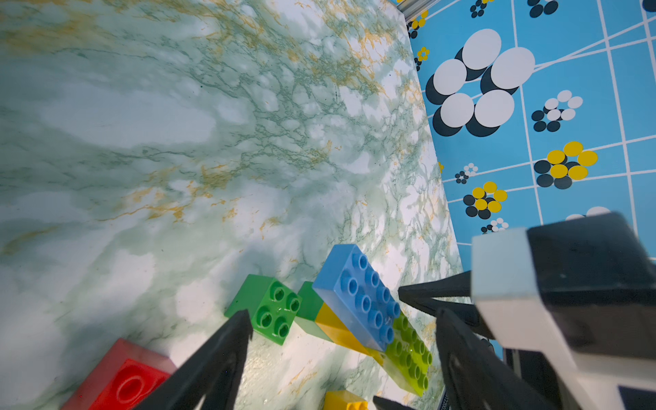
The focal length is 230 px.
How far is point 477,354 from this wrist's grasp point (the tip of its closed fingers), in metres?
0.05

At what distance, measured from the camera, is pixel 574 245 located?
7.2cm

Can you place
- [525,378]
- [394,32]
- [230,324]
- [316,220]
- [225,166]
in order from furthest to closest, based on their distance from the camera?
1. [394,32]
2. [316,220]
3. [225,166]
4. [525,378]
5. [230,324]

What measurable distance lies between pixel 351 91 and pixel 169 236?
28.0 cm

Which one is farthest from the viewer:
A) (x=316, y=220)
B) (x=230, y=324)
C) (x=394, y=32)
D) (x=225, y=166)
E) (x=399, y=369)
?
(x=394, y=32)

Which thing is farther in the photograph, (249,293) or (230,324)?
(249,293)

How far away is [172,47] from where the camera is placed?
0.17 metres

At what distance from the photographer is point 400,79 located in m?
0.47

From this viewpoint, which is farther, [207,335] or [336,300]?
[207,335]

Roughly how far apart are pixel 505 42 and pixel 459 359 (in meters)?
0.63

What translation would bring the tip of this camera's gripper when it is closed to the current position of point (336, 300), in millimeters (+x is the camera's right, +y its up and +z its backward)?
(-1, -8, -37)

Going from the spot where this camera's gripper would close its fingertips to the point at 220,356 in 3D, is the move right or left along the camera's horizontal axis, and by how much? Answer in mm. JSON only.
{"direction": "left", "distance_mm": 38}

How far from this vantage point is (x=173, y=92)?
166 millimetres

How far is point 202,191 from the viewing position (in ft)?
0.56

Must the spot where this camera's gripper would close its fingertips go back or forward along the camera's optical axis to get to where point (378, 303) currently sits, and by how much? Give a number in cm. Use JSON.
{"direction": "forward", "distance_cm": 5.5}

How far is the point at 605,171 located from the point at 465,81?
1.052 ft

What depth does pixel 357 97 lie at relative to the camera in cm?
34.5

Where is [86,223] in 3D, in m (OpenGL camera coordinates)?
(-0.138, -0.016, -0.126)

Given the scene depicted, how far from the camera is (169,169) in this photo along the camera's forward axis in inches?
6.20

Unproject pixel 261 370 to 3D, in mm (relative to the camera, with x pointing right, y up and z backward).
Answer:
(-61, -133, -183)

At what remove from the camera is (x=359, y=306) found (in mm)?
133

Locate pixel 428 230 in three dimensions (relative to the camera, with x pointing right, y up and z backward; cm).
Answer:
(18.2, -7.1, -46.5)

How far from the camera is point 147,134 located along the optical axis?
15.2cm

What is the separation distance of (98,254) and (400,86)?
0.49 m

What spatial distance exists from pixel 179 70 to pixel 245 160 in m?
0.08

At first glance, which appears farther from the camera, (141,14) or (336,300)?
(141,14)

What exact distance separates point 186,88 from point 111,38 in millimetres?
44
